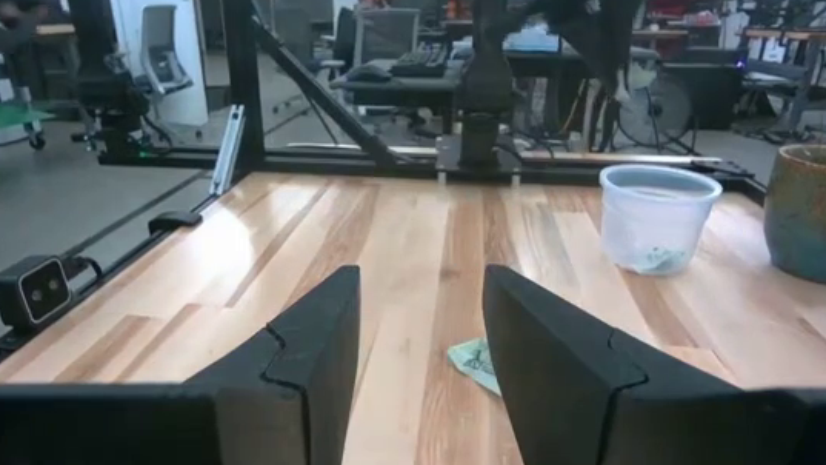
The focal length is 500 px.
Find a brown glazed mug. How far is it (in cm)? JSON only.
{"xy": [816, 190], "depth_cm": 44.1}
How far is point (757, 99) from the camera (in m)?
3.705
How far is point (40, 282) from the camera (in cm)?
41.4
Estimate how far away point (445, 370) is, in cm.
36.6
